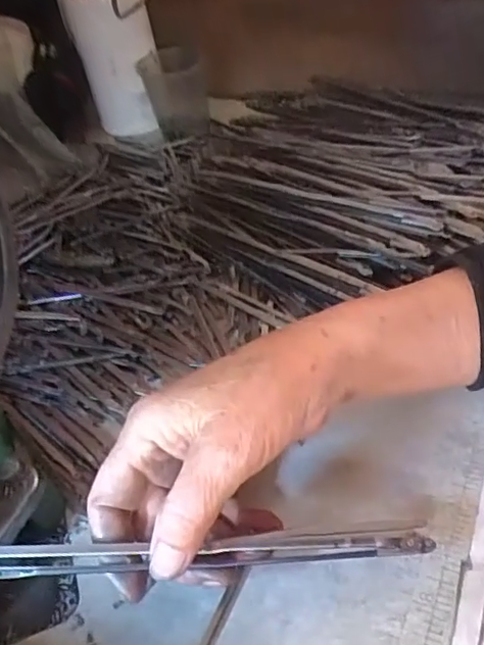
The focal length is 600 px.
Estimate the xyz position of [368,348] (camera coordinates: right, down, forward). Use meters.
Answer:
(0.055, 0.011, 0.258)

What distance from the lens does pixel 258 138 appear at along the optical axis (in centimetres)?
50.5

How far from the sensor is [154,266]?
1.378ft

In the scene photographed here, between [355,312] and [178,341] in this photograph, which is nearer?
[355,312]

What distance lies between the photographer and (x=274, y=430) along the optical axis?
23.4 cm

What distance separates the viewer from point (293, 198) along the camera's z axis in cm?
42.5

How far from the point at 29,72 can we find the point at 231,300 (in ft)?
0.996

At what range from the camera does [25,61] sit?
55.2 cm

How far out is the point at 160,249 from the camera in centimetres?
43.3

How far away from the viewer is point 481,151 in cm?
45.6

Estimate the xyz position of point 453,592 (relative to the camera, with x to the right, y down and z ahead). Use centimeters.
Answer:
(9.1, 11.6, 24.1)

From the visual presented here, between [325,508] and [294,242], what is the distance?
0.188 meters

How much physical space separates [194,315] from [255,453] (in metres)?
0.175

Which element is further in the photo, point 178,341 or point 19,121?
point 19,121

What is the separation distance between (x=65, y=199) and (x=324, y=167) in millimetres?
197

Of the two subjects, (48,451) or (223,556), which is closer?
(223,556)

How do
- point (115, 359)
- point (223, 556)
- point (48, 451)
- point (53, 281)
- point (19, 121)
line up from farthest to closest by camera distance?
point (19, 121) > point (53, 281) > point (115, 359) > point (48, 451) > point (223, 556)

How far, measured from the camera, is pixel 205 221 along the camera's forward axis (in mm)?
442

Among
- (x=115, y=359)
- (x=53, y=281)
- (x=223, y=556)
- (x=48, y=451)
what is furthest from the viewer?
(x=53, y=281)

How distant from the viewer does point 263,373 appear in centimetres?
23.9

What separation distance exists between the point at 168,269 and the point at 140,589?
0.229 meters

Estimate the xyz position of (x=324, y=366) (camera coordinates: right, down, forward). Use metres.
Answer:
(0.034, 0.019, 0.247)

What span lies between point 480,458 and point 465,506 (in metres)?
0.030
